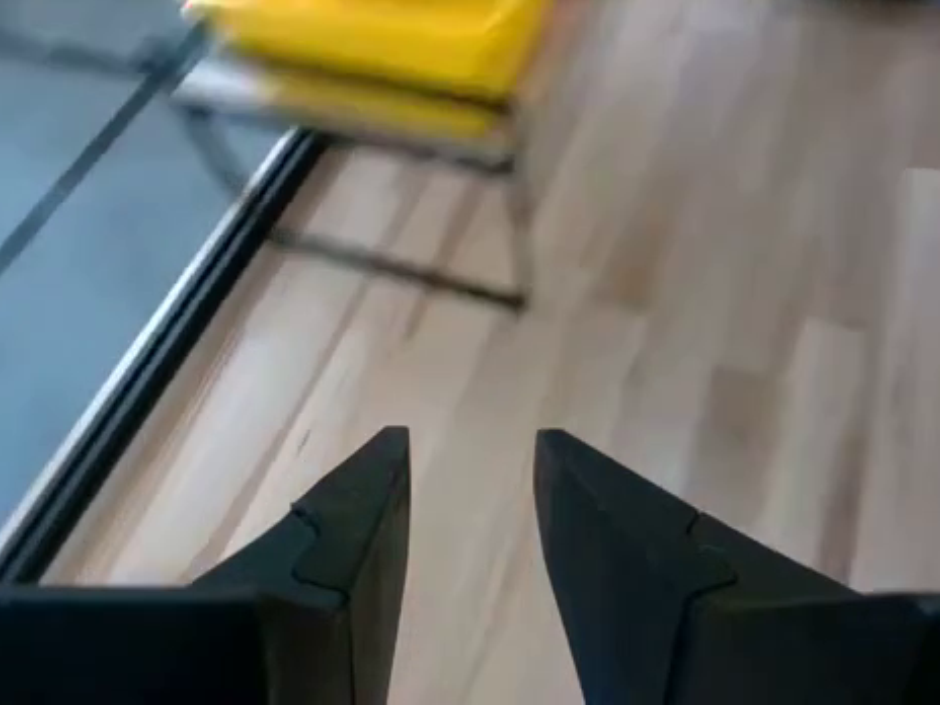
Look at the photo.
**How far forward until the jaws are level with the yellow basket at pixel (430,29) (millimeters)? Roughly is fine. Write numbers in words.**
one hundred ninety-nine millimetres

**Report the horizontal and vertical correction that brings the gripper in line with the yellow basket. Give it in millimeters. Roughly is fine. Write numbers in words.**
eight millimetres left, eighty-six millimetres up

